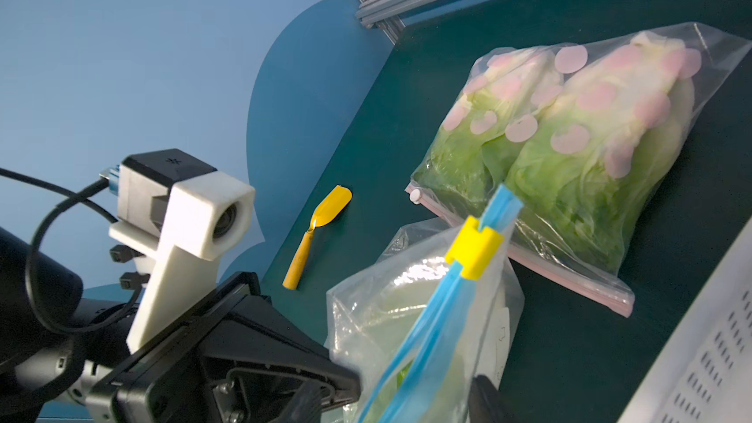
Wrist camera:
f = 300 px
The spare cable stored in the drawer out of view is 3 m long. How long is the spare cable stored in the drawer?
The spare cable is 3 m long.
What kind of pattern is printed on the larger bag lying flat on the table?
It has a pattern of pink polka dots.
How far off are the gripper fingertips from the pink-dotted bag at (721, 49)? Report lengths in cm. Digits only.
31.4
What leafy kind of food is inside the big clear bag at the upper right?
Lettuce
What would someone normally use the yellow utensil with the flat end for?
It looks like a spatula, which is normally used for scraping, spreading or turning food.
